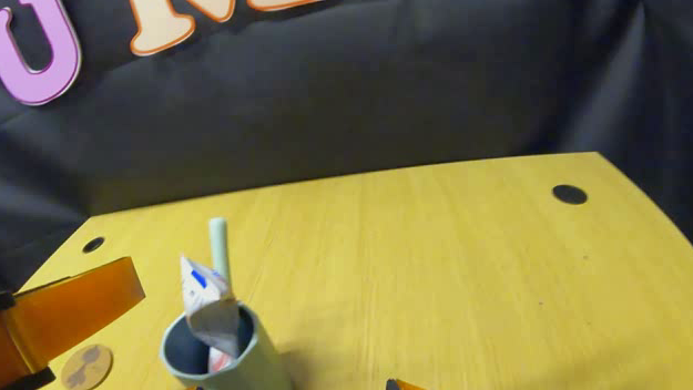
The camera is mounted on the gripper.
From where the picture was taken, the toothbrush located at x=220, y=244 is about 23.6 centimetres away.
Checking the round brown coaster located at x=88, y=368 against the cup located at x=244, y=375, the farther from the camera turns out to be the round brown coaster.
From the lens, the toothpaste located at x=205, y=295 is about 18.5 centimetres away.
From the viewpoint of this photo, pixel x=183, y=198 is 66.4 centimetres away.
